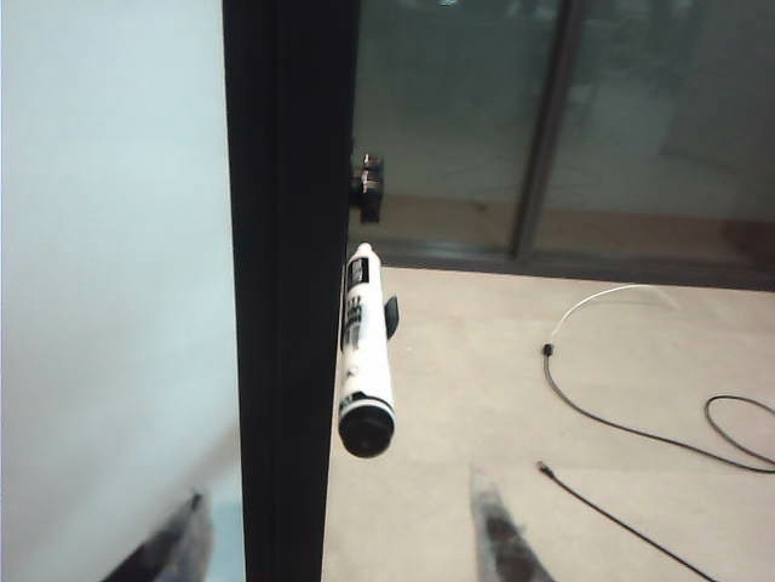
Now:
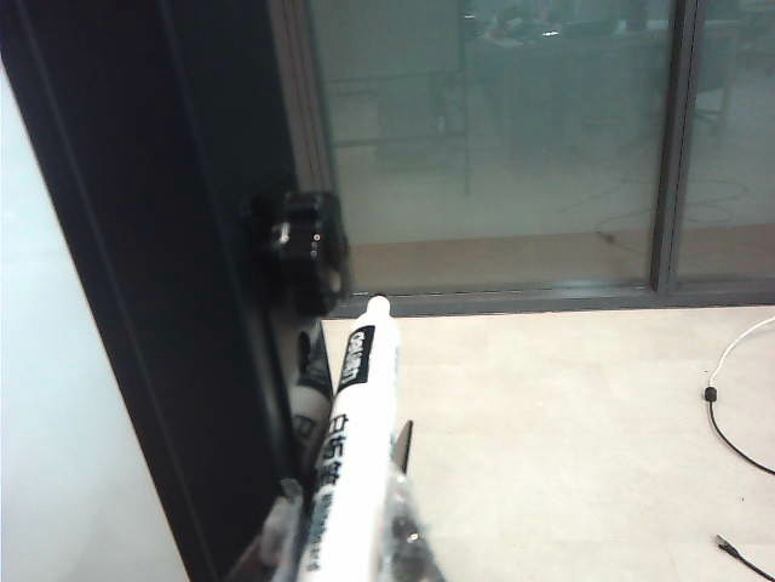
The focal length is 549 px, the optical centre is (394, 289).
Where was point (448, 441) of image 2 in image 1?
hidden
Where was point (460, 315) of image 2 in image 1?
hidden
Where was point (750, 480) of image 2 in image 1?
[569, 419]
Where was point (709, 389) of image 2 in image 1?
[547, 346]
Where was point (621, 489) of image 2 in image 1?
[469, 422]
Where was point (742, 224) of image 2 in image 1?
[591, 208]
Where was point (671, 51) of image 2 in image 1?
[554, 43]
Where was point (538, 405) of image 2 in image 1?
[406, 350]
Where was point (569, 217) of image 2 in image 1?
[450, 183]
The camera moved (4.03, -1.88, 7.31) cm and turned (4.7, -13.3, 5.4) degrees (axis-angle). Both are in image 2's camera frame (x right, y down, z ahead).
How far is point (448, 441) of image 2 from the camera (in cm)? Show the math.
Same point in image 1: hidden, so can't triangulate
Depth ≈ 131.0 cm
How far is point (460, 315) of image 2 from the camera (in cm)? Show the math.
Same point in image 1: hidden, so can't triangulate
Depth ≈ 186.1 cm
